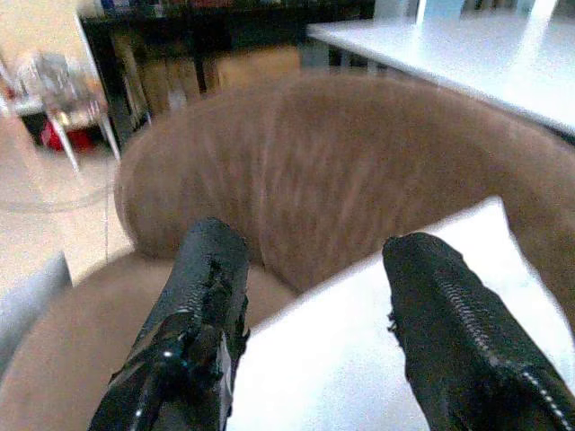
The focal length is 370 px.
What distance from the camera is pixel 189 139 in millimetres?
668

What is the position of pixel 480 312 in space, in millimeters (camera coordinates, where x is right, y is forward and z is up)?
(34, 65, -18)

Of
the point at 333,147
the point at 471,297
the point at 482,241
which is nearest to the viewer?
the point at 471,297

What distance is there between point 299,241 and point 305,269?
0.166 ft

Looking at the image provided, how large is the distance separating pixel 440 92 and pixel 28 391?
2.395 ft

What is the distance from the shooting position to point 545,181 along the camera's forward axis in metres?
0.365

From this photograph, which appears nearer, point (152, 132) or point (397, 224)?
point (397, 224)

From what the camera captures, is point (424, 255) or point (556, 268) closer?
point (424, 255)

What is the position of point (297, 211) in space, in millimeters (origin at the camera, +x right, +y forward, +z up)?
(15, 617, 1)

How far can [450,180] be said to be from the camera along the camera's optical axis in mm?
427

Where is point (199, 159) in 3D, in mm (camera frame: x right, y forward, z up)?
(-164, 672, 97)

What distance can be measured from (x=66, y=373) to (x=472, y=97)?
0.703m

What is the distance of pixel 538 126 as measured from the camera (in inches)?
17.68

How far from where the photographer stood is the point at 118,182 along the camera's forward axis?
694 millimetres

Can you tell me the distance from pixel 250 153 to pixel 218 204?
11.7 centimetres

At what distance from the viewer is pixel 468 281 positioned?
0.235 feet

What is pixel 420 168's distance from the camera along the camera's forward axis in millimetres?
462

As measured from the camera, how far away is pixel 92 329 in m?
0.601

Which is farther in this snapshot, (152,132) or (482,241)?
(152,132)

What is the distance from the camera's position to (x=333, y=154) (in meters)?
0.564

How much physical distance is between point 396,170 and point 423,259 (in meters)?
0.423

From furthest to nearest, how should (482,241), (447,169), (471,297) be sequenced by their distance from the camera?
(447,169)
(482,241)
(471,297)

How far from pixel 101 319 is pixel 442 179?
0.582 metres
